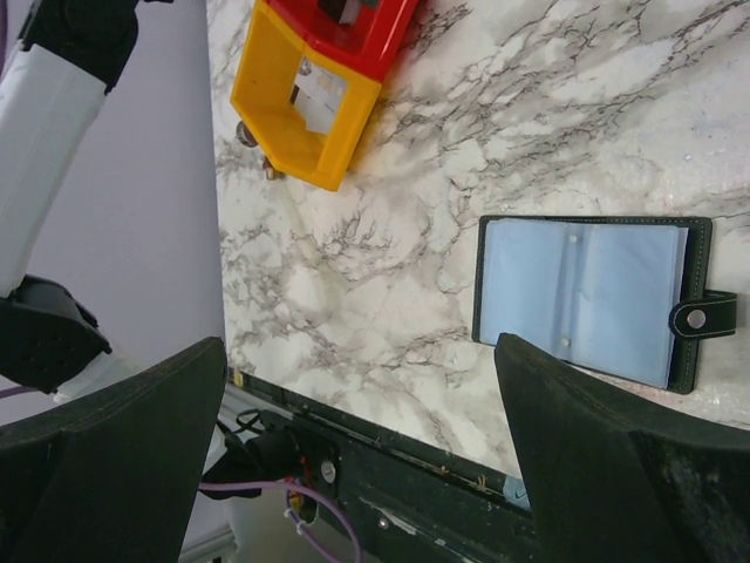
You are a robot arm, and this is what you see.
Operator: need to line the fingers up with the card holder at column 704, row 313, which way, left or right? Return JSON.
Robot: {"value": "right"}
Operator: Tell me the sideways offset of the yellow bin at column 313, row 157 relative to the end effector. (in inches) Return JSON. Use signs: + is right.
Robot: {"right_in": -2.4}
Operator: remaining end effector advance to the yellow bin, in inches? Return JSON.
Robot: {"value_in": 13.5}
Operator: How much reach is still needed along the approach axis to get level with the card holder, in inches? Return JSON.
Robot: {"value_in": 2.3}
